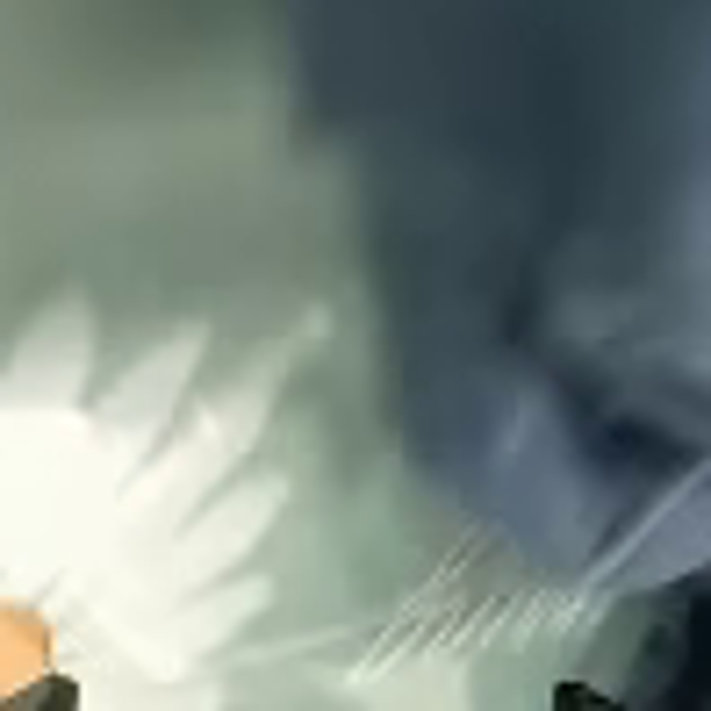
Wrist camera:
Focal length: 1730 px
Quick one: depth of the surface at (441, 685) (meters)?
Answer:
Roughly 0.323 meters
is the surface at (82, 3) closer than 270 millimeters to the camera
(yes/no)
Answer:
Yes
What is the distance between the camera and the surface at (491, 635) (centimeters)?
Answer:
Roughly 32.9 centimeters
